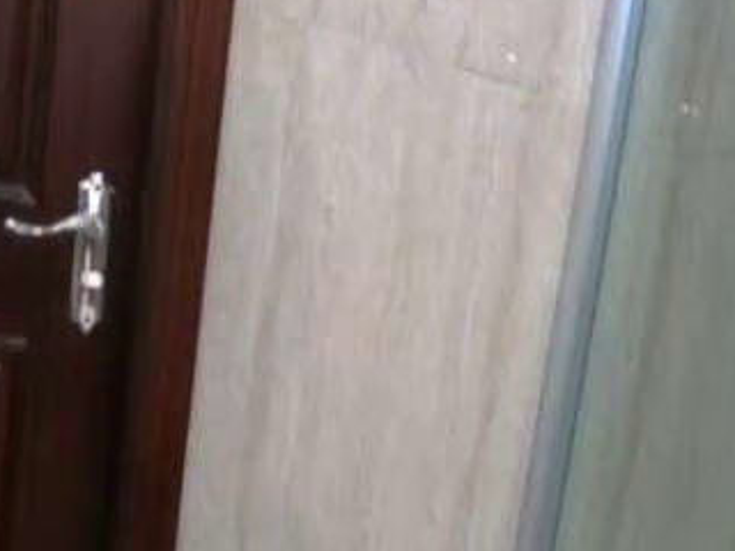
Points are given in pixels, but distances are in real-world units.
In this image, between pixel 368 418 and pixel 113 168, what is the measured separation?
0.398 meters

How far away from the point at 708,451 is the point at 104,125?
74.8 centimetres

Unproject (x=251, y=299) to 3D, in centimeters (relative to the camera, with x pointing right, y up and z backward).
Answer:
(-13.9, -2.2, -89.2)

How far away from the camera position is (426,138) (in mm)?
971

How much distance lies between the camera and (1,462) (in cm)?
87.6

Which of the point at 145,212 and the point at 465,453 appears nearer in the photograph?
the point at 145,212

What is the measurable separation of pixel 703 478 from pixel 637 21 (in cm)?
44.7

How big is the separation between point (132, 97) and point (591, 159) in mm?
600

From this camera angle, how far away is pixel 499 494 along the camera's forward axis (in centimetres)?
104.7

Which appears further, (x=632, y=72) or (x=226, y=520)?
(x=632, y=72)

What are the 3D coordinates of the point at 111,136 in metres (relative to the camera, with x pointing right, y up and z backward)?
(-0.314, 0.129, -0.903)

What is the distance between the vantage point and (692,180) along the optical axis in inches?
37.32

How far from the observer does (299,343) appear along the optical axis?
3.014ft

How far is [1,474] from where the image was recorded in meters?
0.877

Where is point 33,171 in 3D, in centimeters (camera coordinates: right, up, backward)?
(-40.5, 9.7, -87.6)

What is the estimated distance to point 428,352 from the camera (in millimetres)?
989

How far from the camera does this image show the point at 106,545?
885 mm

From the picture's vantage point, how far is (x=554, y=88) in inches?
41.01

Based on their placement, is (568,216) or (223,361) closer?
(223,361)

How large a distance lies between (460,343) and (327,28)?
345 millimetres

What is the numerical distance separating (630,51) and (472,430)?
417mm
